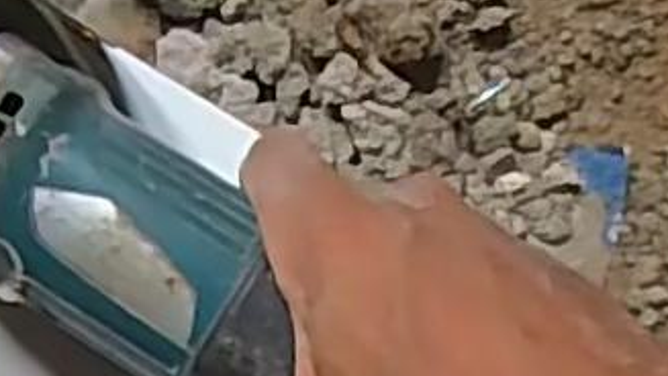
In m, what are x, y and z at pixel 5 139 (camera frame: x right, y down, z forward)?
(-0.089, -0.013, 0.336)

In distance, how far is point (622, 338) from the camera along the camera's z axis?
0.997ft

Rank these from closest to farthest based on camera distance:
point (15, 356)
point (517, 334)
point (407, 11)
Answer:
point (517, 334), point (15, 356), point (407, 11)

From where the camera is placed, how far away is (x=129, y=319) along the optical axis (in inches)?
13.47

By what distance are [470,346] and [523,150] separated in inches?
11.51

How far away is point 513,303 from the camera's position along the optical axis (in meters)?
0.30

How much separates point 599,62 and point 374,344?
1.023ft

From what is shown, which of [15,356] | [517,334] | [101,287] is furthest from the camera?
[15,356]

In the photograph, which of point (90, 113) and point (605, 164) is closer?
point (90, 113)

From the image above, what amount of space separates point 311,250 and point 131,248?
0.05 m

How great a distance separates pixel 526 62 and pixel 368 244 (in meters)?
0.28

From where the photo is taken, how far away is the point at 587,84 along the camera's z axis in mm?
580

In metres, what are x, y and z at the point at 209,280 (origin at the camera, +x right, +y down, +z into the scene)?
(-0.033, 0.025, 0.338)

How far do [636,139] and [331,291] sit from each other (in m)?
0.30

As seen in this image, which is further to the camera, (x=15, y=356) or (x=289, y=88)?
(x=289, y=88)

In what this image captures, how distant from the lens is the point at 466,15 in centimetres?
57.6

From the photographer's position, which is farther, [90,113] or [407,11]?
[407,11]

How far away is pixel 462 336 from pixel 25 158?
127 mm

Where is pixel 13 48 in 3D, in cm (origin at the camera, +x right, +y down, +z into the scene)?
(-8.9, -3.9, 34.3)

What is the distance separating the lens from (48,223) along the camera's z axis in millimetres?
338

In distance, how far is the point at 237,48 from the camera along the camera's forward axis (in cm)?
57.0

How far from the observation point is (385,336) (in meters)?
0.30

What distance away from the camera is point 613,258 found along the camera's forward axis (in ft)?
1.90
